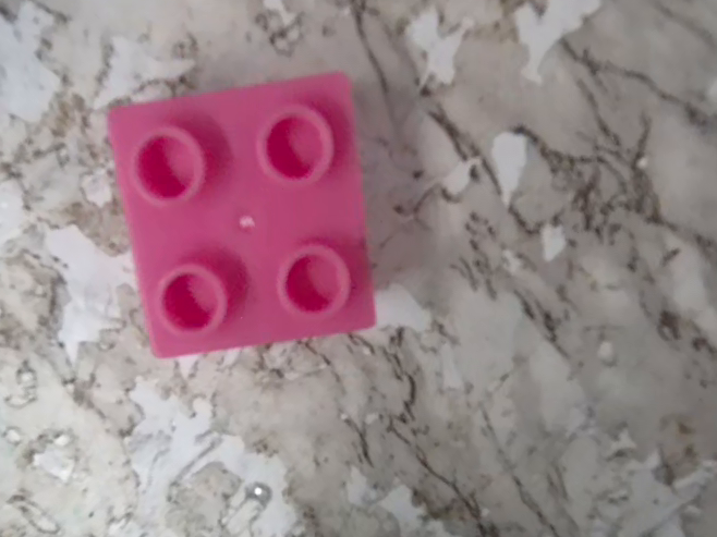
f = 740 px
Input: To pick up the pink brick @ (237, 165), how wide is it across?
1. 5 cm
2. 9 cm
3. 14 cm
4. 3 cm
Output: 4.
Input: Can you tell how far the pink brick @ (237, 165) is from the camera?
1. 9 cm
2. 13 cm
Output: 1.
